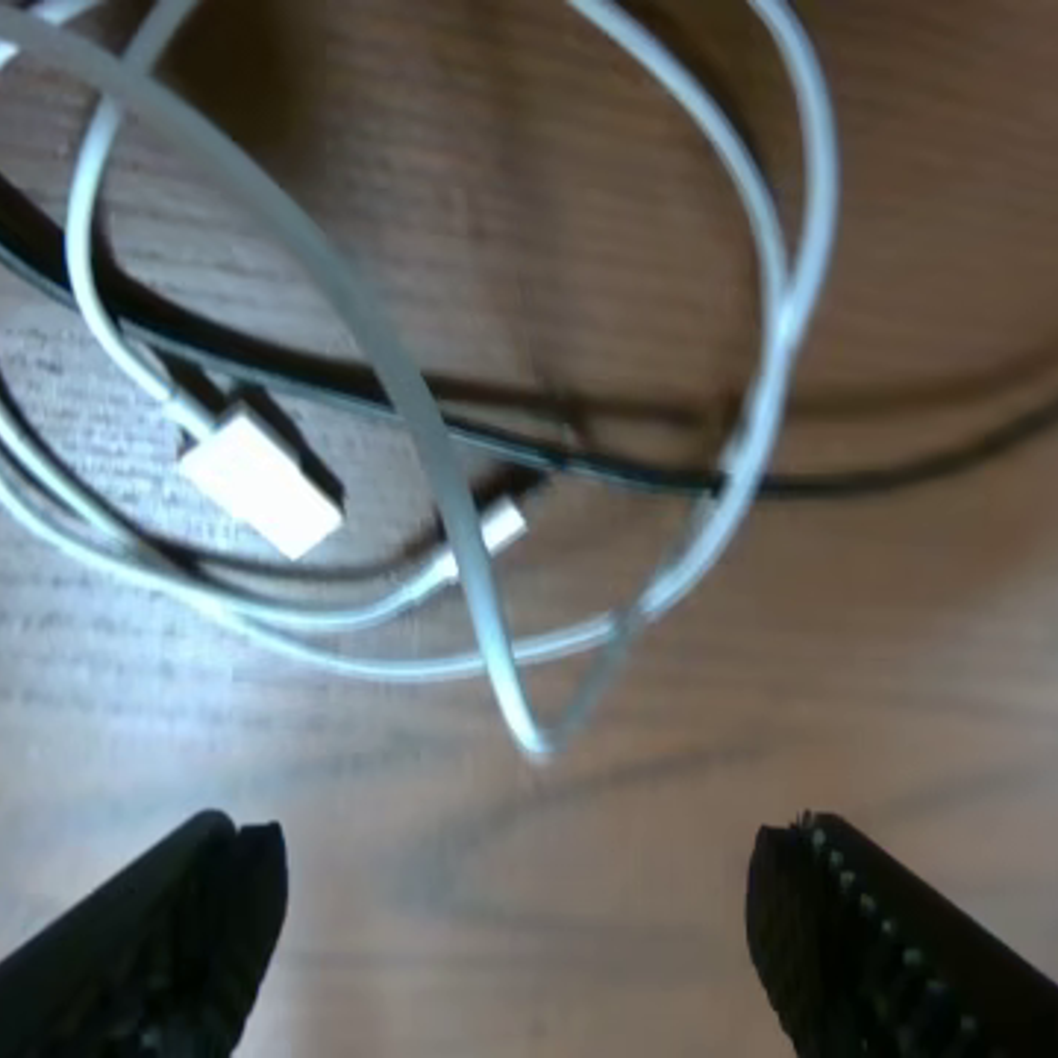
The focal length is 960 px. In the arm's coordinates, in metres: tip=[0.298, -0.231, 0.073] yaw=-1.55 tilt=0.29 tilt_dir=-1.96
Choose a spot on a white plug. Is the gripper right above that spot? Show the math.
White plug: pixel (242, 468)
Where the gripper would land: (390, 483)
Offset right in the image ≈ -0.024 m
Offset up in the image ≈ 0.007 m
Image right, in the arm's axes = (cos(yaw), sin(yaw)) = (cos(-1.55), sin(-1.55)) = (0.021, -1.000)
Image up, in the arm's axes = (-sin(yaw), cos(yaw)) = (1.000, 0.021)
Move = offset right × image right + offset up × image up = -0.024 × (0.021, -1.000) + 0.007 × (1.000, 0.021) = (0.006, 0.024) m
Target = tip + move = (0.298, -0.231) + (0.006, 0.024) = (0.304, -0.207) m
Distance to move = √(0.006² + 0.024²) = 0.025 m
Lined up (within 0.02 m)? 0.025 ≥ 0.02, so no
